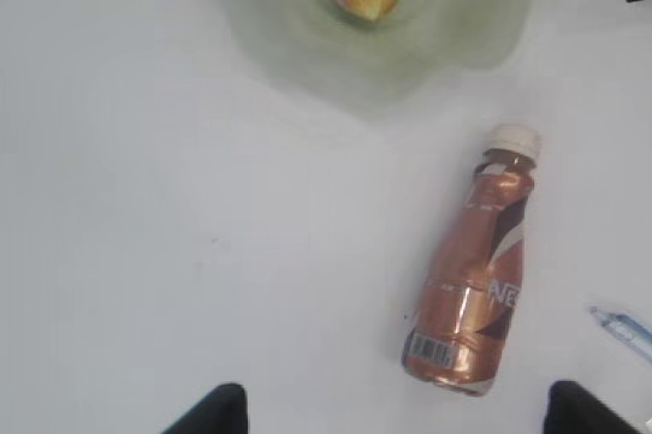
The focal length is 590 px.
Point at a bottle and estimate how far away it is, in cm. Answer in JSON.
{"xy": [452, 349], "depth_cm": 33.4}
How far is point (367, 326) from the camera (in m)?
0.39
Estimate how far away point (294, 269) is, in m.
0.39
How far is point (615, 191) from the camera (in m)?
0.40
